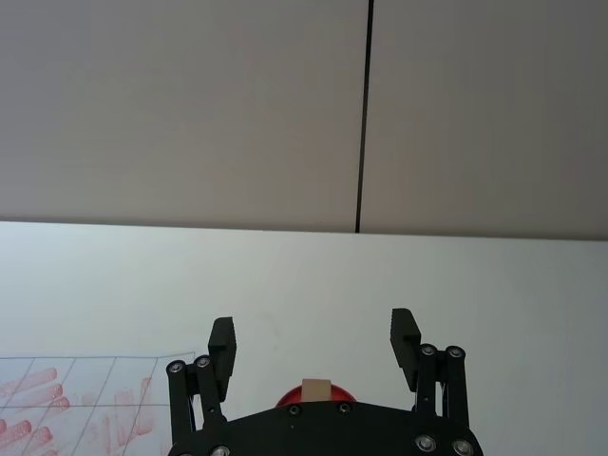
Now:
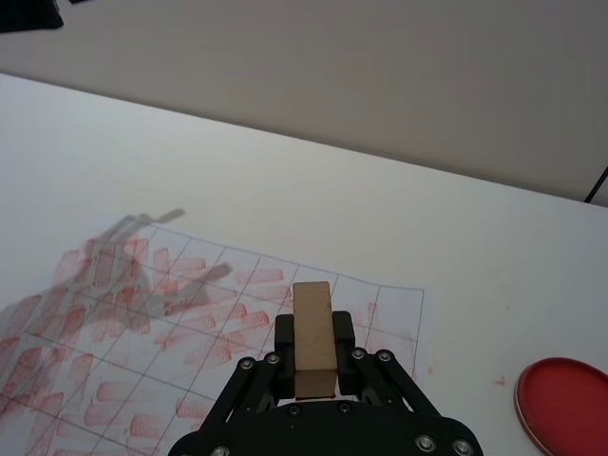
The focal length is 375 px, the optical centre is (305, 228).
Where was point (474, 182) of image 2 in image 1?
[258, 237]
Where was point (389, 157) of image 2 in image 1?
[189, 227]
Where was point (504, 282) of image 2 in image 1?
[274, 324]
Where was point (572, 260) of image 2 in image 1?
[334, 288]
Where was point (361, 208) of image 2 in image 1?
[147, 285]
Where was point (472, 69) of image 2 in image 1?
[227, 143]
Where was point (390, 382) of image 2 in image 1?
on the gripper
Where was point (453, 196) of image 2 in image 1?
[237, 253]
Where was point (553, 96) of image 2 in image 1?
[296, 155]
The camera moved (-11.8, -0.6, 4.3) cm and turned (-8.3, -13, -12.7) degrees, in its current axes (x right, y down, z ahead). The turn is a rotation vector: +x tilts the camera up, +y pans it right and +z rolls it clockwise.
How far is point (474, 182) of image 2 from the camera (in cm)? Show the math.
Same point in image 1: (258, 237)
Lens distortion: small
With the camera's turn undone = (258, 237) rotated by (8.3, 13, 12.7) degrees = (348, 182)
Parallax in x = 348 − 474 = -126 px
Pixels from centre = 348 − 305 = 43 px
Depth = (focal length × move right − pixels from centre × move ahead) / parallax = (375 × (-11.8) − 43 × 4.3) / (-126) = (-4425 − 184.9) / (-126) = -4609.9 / (-126) = 36.6 cm
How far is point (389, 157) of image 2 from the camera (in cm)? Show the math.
Same point in image 1: (189, 227)
Lens distortion: small
With the camera's turn undone = (189, 227) rotated by (8.3, 13, 12.7) degrees = (285, 158)
Parallax in x = 285 − 389 = -104 px
Pixels from centre = 285 − 305 = -20 px
Depth = (focal length × move right − pixels from centre × move ahead) / parallax = (375 × (-11.8) − (-20) × 4.3) / (-104) = (-4425 − (-86)) / (-104) = -4339 / (-104) = 41.7 cm
